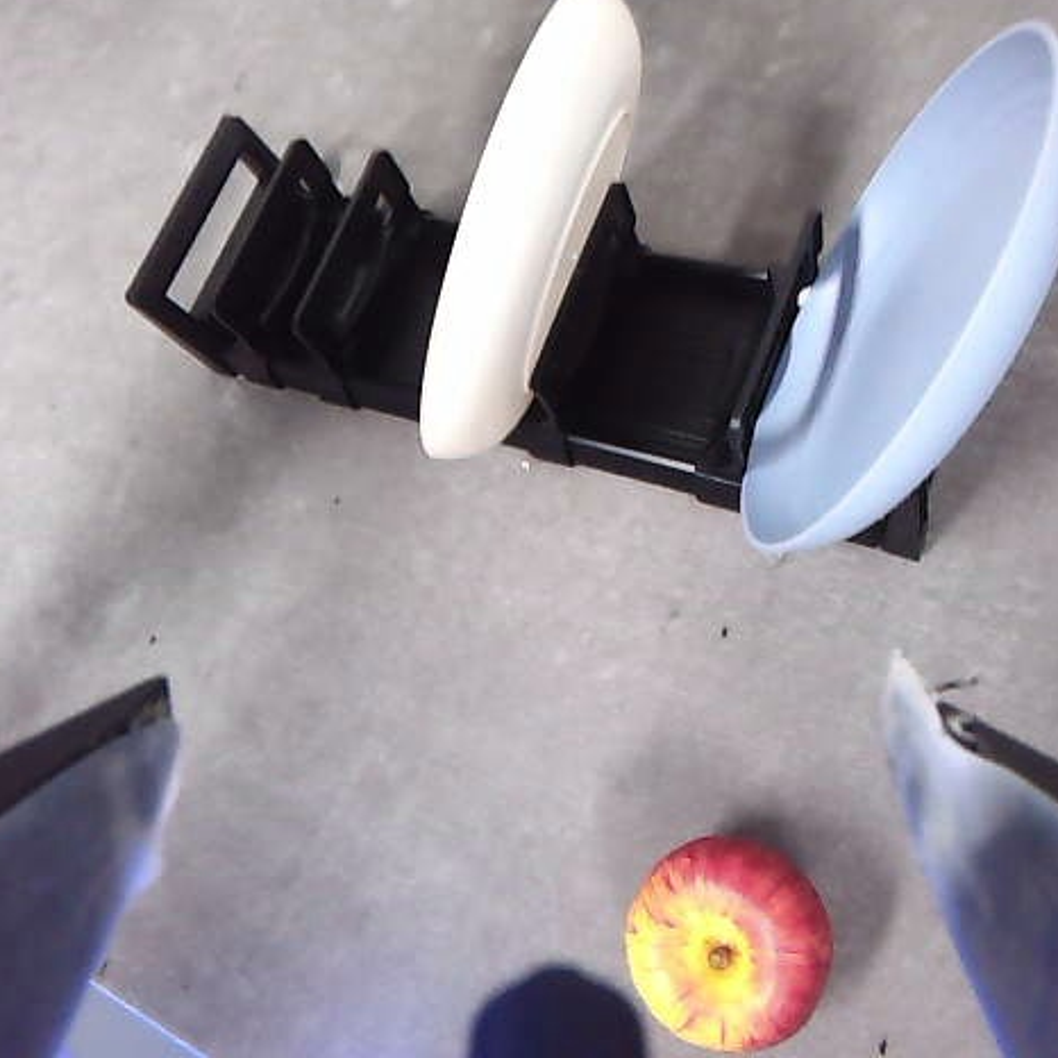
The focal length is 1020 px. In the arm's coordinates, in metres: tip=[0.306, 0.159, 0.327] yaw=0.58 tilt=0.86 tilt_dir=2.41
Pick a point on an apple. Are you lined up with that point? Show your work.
Apple: at (727, 941)
Spot straight below the gripper: (747, 895)
Error right in the picture ≈ -0.009 m
Error up in the picture ≈ -0.013 m
Picture right, in the arm's axes = (cos(yaw), sin(yaw)) = (cos(0.58), sin(0.58)) = (0.836, 0.548)
Picture up, in the arm's axes = (-sin(yaw), cos(yaw)) = (-0.548, 0.836)
Move = error right × picture right + error up × picture up = -0.009 × (0.836, 0.548) + (-0.013) × (-0.548, 0.836) = (0.000, -0.016) m
New position = tip + move = (0.306, 0.159) + (0.000, -0.016) = (0.306, 0.143) m
Distance to move = √(0.000² + (-0.016)²) = 0.016 m
Lined up (within 0.02 m)? 0.016 < 0.02, so yes
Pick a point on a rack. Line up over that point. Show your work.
Rack: at (650, 366)
Spot straight below the gripper: (747, 895)
Error right in the picture ≈ -0.031 m
Error up in the picture ≈ 0.244 m
Picture right, in the arm's axes = (cos(yaw), sin(yaw)) = (cos(0.58), sin(0.58)) = (0.836, 0.548)
Picture up, in the arm's axes = (-sin(yaw), cos(yaw)) = (-0.548, 0.836)
Move = error right × picture right + error up × picture up = -0.031 × (0.836, 0.548) + 0.244 × (-0.548, 0.836) = (-0.160, 0.187) m
New position = tip + move = (0.306, 0.159) + (-0.160, 0.187) = (0.146, 0.346) m
Distance to move = √((-0.160)² + 0.187²) = 0.246 m
Lined up already (within 0.02 m)? 0.246 ≥ 0.02, so no
